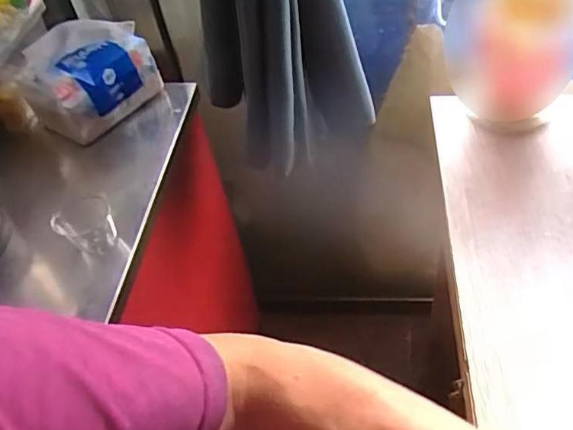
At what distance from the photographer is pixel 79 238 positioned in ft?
2.056

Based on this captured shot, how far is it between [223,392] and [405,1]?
0.885 m

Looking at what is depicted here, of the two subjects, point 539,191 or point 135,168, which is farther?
point 135,168

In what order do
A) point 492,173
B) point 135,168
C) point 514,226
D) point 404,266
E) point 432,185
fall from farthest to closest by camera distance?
point 404,266 > point 432,185 > point 135,168 > point 492,173 > point 514,226

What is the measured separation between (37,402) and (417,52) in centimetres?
85.6

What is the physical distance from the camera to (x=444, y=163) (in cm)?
55.9

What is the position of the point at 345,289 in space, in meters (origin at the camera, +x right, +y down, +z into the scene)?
(0.146, 0.181, 1.320)

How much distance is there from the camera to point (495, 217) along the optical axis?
523 millimetres

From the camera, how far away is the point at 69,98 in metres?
0.745

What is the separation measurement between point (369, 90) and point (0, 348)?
79.0 cm

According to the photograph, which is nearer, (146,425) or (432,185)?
(146,425)

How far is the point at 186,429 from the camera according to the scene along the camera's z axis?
1.055ft

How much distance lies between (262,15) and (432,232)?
622mm

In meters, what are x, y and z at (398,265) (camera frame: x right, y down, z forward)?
(0.263, 0.118, 1.246)

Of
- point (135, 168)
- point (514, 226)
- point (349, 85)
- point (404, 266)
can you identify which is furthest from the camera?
point (404, 266)

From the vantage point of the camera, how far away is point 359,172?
3.792 feet

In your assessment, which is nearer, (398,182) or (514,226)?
(514,226)

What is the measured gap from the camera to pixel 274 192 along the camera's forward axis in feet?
4.054

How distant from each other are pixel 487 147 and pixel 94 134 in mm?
505

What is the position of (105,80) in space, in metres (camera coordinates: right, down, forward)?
(-0.227, -0.176, 0.763)

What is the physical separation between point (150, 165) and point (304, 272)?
659 millimetres

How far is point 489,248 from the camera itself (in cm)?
49.9

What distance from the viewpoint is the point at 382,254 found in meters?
1.244
